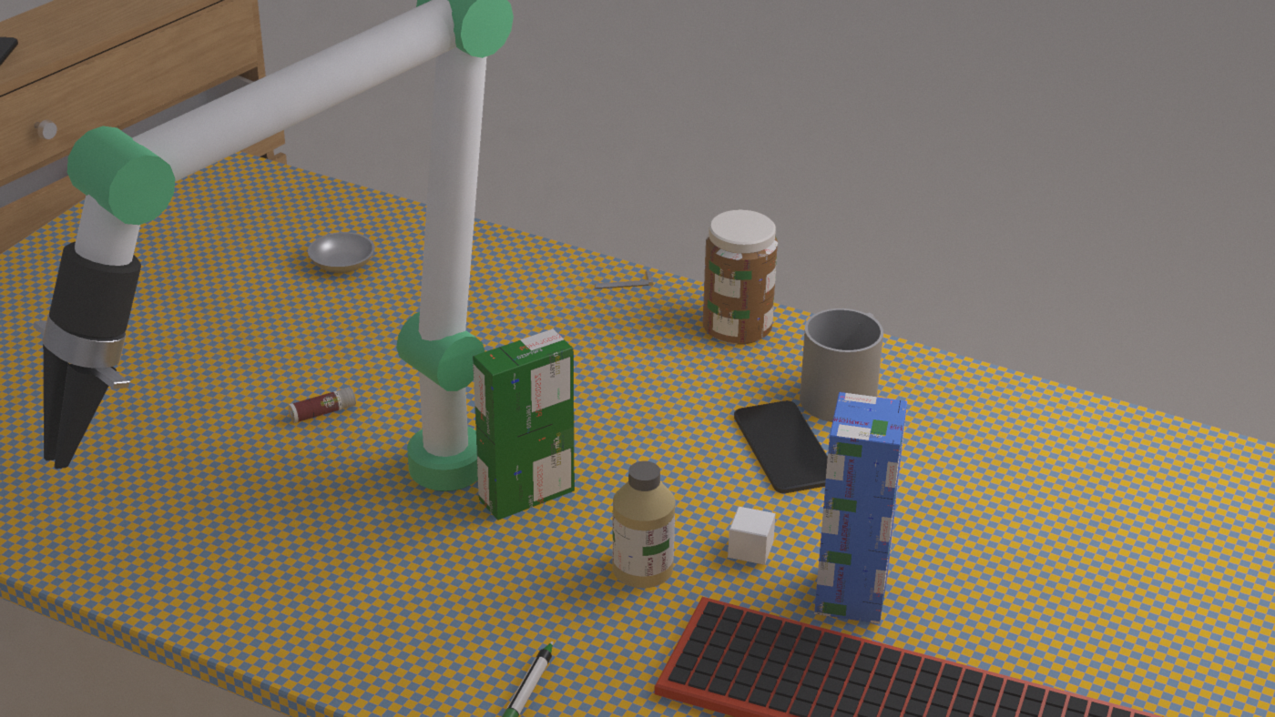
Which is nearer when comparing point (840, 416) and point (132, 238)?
point (132, 238)

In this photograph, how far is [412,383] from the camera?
7.078 ft

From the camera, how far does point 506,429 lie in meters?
1.906

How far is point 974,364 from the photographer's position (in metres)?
2.202

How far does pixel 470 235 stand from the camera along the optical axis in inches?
73.72

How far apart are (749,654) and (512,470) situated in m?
0.318

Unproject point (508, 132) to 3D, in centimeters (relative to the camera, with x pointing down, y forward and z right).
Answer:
(-46.4, 400.6, -26.4)

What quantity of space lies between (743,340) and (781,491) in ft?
0.882

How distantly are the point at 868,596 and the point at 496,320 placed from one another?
636 millimetres

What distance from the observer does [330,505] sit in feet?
6.496

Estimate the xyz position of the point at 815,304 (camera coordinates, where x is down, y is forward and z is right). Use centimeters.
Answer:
(-9.7, 348.6, 31.8)

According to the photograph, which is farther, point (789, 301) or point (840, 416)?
point (789, 301)

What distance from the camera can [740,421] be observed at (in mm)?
2093

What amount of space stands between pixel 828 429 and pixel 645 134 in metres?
1.992

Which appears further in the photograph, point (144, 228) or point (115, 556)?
point (144, 228)

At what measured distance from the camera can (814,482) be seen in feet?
6.588

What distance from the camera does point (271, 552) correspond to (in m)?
1.918
